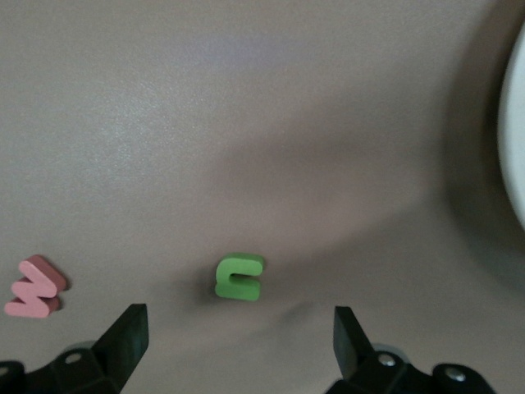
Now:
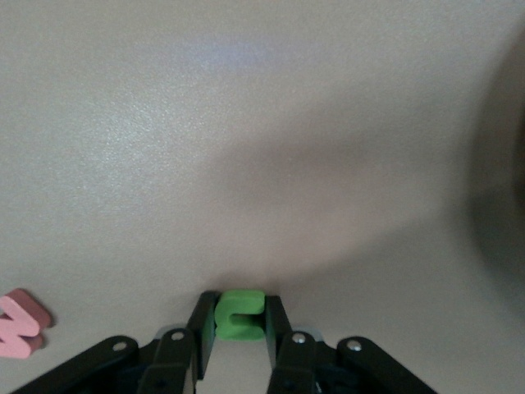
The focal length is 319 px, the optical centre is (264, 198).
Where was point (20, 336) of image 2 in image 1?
[39, 298]
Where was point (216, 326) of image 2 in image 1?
[216, 283]
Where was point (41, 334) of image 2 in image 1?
[58, 296]
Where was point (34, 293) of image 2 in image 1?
[50, 259]
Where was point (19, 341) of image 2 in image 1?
[38, 301]
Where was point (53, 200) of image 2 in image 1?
[67, 172]
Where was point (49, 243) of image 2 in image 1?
[64, 212]
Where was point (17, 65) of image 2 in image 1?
[32, 47]
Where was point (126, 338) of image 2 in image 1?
on the gripper
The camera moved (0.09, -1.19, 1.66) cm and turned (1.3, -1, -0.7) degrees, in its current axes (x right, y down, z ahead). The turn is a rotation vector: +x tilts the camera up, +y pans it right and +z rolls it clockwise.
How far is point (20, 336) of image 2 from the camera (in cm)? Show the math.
Same point in image 1: (39, 298)
Lens distortion: small
Without the rotation = (39, 298) rotated by (-1.3, 1, 0.7) degrees = (44, 302)
Disparity in y = 302 - 336 = -34 px
Pixels from centre = 302 - 198 = 104 px
Depth = (focal length · move down - pixels from centre · move ahead) / disparity = (319 · (-1.19) - 104 · 1.66) / (-34) = (-379.61 - 172.64) / (-34) = -552.25 / (-34) = 16.2 cm
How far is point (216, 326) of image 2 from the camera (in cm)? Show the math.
Same point in image 1: (216, 283)
Lens distortion: small
Without the rotation = (216, 283) rotated by (-1.3, 1, 0.7) degrees = (220, 290)
Disparity in y = 290 - 326 = -36 px
Pixels from centre = 290 - 198 = 92 px
Depth = (focal length · move down - pixels from centre · move ahead) / disparity = (319 · (-1.19) - 92 · 1.66) / (-36) = (-379.61 - 152.72) / (-36) = -532.33 / (-36) = 14.8 cm
